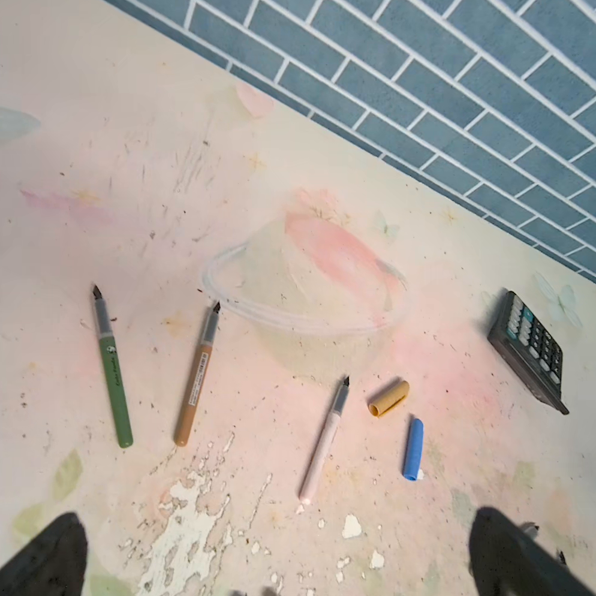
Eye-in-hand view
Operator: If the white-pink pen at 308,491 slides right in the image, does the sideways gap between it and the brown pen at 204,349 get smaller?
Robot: No
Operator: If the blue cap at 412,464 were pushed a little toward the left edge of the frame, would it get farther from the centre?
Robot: No
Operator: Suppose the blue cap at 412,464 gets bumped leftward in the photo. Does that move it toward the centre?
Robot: Yes
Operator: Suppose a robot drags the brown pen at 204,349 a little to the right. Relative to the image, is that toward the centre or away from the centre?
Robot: Toward the centre
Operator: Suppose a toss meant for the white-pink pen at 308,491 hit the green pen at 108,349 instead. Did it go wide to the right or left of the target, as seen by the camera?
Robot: Left
